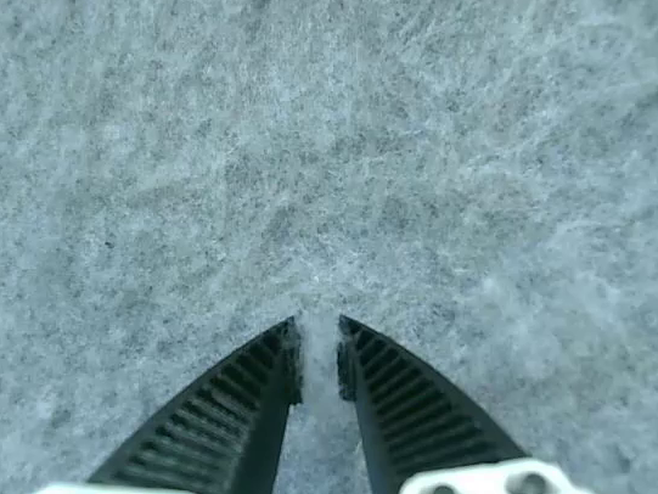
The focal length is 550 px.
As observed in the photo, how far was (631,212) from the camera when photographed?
0.390 feet

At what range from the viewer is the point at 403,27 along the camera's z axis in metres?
0.133

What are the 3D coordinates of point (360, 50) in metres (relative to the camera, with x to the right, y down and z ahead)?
(0.008, -0.048, 0.135)

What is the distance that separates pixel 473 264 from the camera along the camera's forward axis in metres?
0.127

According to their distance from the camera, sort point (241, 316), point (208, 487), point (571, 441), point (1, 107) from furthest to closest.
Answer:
point (1, 107) → point (241, 316) → point (571, 441) → point (208, 487)

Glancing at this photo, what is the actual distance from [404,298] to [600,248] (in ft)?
0.145

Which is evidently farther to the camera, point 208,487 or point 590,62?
point 590,62

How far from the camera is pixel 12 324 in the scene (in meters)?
0.161

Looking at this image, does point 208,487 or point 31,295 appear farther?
point 31,295

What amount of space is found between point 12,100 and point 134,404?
0.096 m

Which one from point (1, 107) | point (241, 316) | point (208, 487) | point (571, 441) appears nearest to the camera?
point (208, 487)

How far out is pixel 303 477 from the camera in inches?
5.39

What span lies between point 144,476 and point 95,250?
0.088 m

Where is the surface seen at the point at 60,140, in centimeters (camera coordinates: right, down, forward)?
(-7.7, -3.0, 15.8)

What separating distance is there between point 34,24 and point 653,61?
0.163m

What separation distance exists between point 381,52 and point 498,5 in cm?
2.8

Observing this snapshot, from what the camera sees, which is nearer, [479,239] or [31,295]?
[479,239]

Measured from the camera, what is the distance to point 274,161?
14.1cm

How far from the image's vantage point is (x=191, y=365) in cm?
14.6

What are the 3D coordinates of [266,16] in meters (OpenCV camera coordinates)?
(-0.016, -0.059, 0.142)

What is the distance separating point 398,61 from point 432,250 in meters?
0.046

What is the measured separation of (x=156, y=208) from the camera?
0.149 m

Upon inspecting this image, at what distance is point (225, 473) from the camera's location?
0.270 ft
